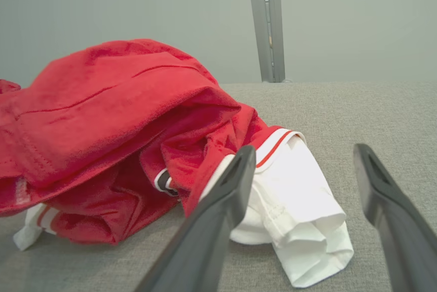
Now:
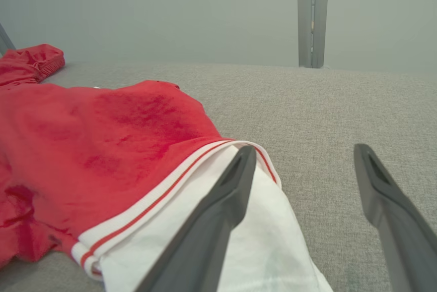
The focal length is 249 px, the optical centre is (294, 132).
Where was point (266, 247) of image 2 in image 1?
hidden
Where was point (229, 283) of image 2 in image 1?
hidden
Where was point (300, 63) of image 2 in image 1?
[263, 78]
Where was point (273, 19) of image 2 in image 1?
[232, 38]
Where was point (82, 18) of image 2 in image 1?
[38, 49]
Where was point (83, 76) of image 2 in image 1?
hidden
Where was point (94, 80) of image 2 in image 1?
hidden
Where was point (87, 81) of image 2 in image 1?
hidden
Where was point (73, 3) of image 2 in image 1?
[28, 35]
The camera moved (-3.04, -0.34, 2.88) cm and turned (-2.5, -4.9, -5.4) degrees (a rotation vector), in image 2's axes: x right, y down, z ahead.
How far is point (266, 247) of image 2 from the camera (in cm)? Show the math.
Same point in image 1: hidden, so can't triangulate
Estimated depth: about 14.7 cm
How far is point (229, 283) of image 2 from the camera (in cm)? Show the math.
Same point in image 1: hidden, so can't triangulate
Estimated depth: about 13.7 cm
